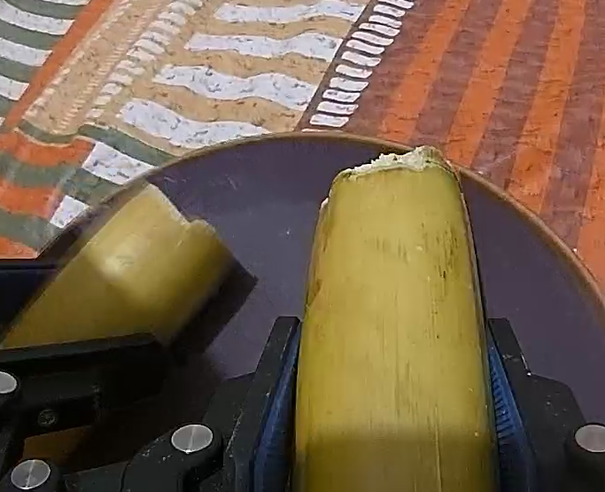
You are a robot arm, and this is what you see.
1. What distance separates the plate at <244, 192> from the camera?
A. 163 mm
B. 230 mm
A. 163 mm
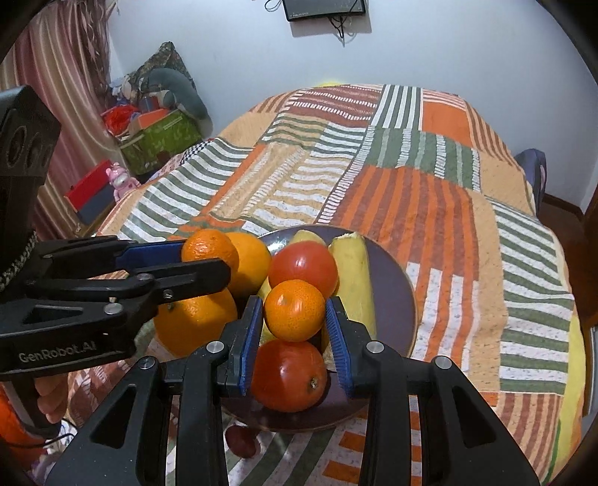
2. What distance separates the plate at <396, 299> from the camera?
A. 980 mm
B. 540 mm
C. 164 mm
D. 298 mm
C. 164 mm
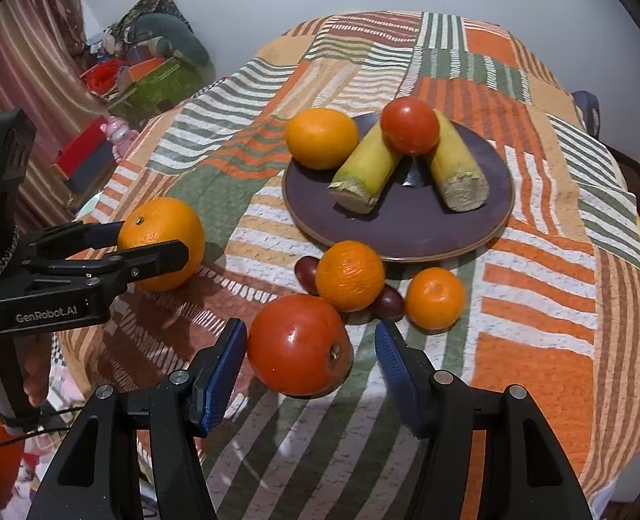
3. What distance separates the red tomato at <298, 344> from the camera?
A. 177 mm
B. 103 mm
B. 103 mm
